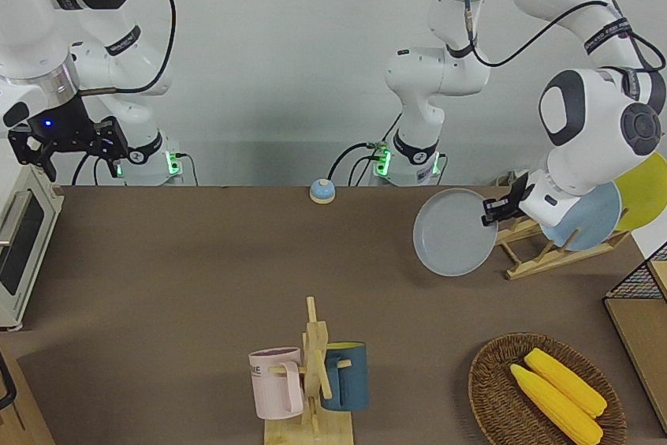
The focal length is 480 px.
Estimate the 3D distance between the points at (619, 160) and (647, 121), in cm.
5.8
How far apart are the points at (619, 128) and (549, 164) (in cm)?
12.3
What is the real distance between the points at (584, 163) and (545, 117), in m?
0.096
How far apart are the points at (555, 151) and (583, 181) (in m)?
0.066
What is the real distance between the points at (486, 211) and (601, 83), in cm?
26.7
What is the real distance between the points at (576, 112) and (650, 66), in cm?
15.9
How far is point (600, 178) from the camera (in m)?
0.705
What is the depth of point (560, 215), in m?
0.767
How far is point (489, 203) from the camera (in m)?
0.884
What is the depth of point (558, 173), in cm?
74.5
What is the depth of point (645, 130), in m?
0.643
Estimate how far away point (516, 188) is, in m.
0.844
